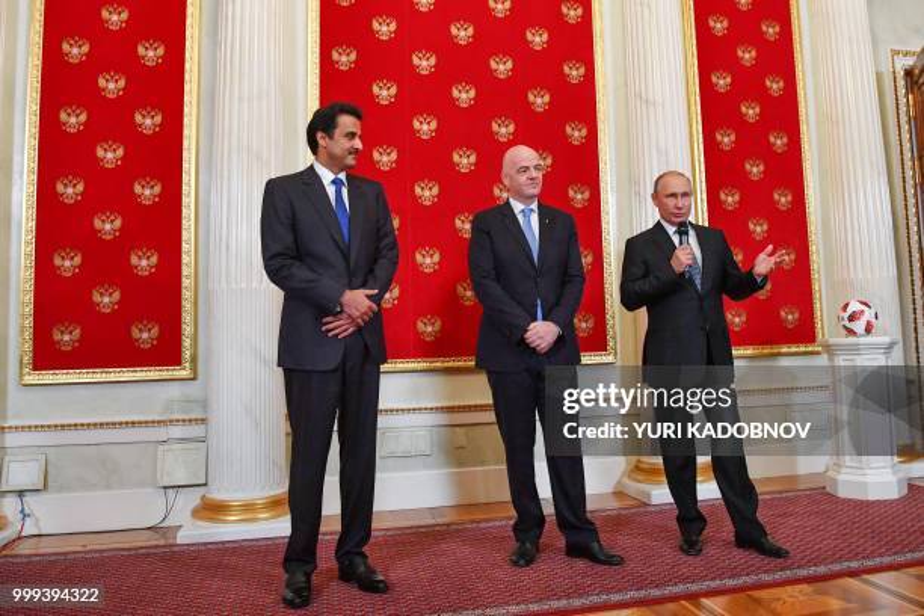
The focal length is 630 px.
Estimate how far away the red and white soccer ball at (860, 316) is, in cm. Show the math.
Opposite edges: (838, 318), (878, 318)
True span ≈ 22.2 cm
Span in pixels = 878 - 838 = 40 px
Distance from the camera = focal length · true span / span in pixels = 630 · 22.2 / 40 = 349.6 cm
